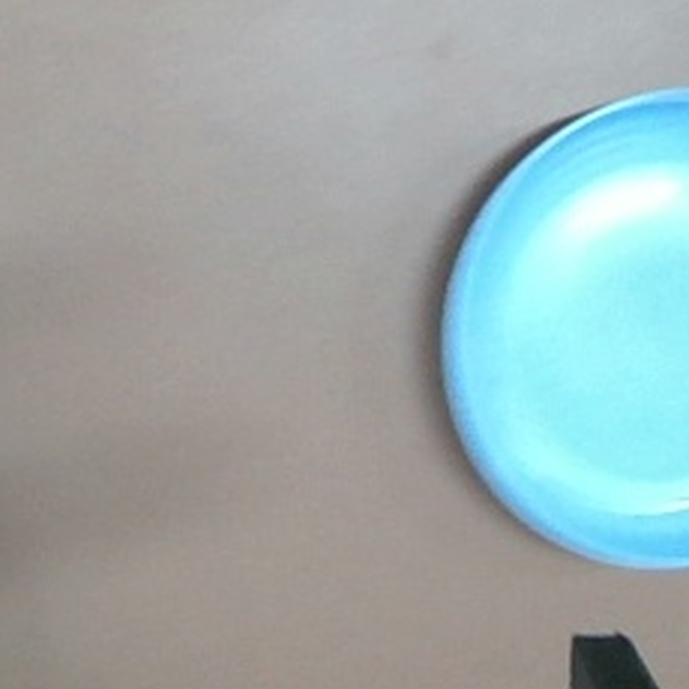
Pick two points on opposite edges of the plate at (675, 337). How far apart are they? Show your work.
Real span ~ 19.8 cm
Edge pixels: (677, 91), (677, 564)
Span in pixels = 564 - 91 = 473 px
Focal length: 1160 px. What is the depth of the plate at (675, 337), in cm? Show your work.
Distance from the camera = focal length * real span / span in pixels = 1160 * 19.8 / 473 = 48.6 cm
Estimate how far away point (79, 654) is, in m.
0.475
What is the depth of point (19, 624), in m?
0.472
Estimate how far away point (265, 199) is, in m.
0.472
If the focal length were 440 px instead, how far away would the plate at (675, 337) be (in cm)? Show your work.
Distance from the camera = focal length * real span / span in pixels = 440 * 19.8 / 473 = 18.4 cm
